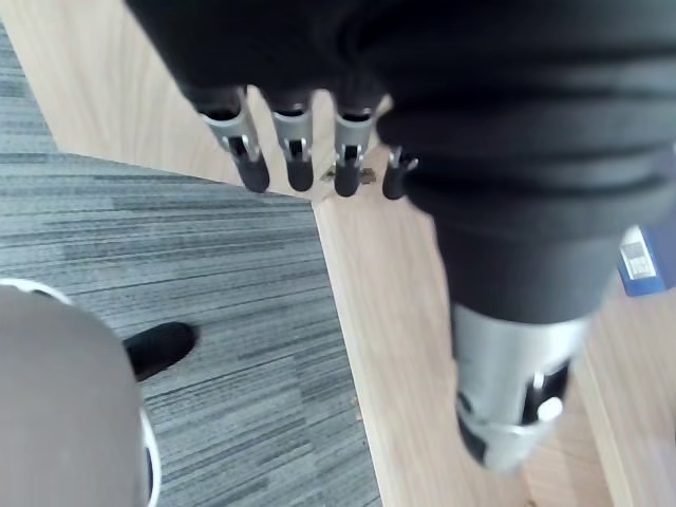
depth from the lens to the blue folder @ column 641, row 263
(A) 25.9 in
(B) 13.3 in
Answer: B
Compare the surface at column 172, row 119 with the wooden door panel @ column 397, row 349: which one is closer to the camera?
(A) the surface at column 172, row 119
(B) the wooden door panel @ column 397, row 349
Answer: A
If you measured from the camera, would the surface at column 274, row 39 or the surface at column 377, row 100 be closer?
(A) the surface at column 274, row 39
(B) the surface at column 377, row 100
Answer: A
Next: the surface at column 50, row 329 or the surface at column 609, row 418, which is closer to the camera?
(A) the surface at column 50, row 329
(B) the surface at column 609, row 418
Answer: A
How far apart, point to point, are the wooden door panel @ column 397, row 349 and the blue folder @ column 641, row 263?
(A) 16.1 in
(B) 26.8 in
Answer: A
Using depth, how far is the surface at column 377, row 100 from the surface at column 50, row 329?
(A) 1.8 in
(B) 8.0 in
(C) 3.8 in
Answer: B
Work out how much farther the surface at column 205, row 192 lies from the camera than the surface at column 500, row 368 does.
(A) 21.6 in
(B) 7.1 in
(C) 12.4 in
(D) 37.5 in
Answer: A
